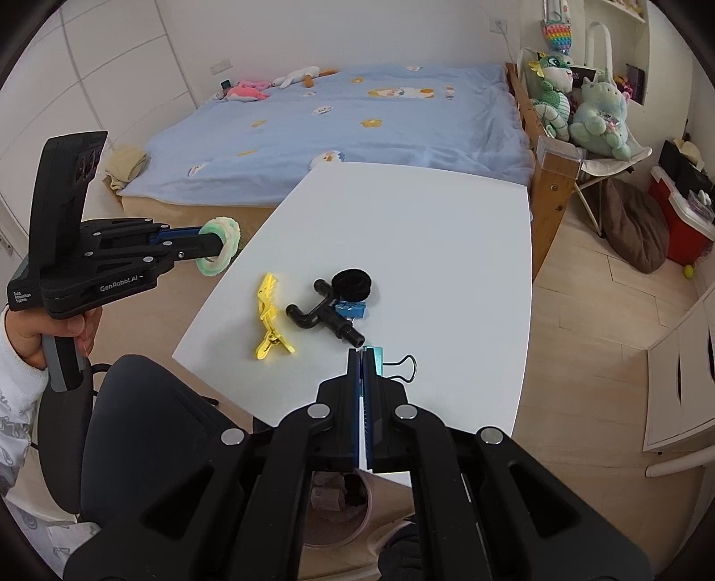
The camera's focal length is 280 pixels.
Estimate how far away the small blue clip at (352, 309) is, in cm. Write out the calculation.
Actual size ≈ 2.7 cm
Opposite edges: (335, 309), (365, 309)
Apparent size = 365 - 335 = 30 px
Depth = focal length × actual size / apparent size = 280 × 2.7 / 30 = 25.2 cm
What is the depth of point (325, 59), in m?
1.185
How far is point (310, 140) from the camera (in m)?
0.688
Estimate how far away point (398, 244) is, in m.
0.296
